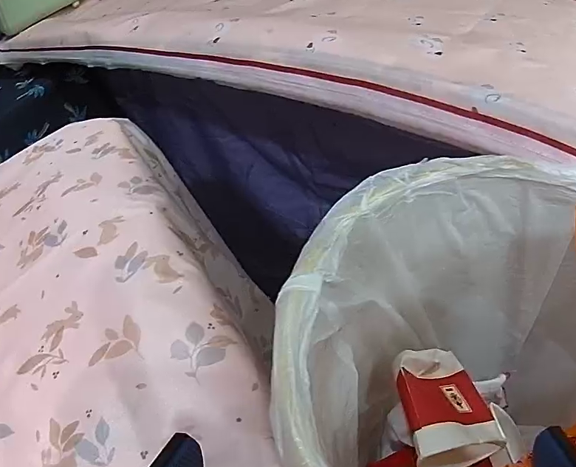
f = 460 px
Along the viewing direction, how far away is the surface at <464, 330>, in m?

0.327 m

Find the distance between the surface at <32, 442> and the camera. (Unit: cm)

18.2 cm

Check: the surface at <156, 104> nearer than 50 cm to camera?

no

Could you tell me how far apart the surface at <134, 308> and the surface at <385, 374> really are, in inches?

6.3 in

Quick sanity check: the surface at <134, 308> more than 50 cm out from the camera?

no

